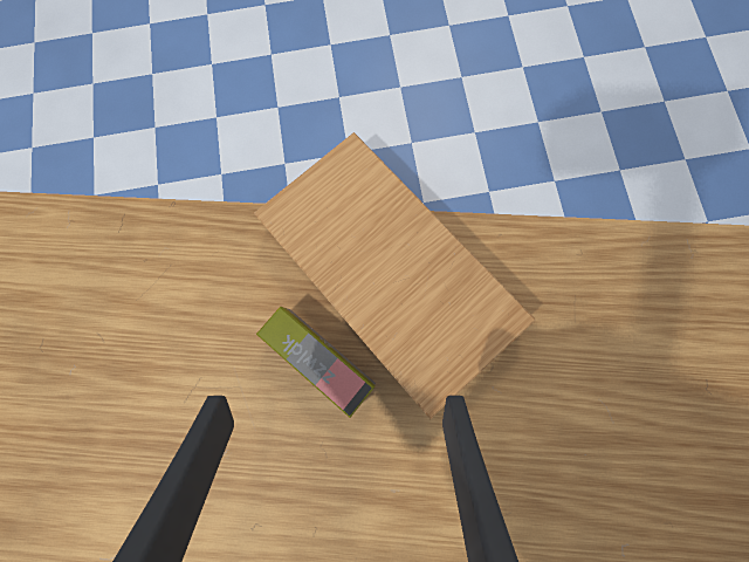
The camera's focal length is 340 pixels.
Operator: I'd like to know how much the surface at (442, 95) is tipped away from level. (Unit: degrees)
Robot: 0 degrees
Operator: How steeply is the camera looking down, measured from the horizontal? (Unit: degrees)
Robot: 80 degrees
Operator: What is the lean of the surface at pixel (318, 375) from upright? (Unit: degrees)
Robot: 90 degrees
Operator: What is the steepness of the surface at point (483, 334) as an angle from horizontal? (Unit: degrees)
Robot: 0 degrees
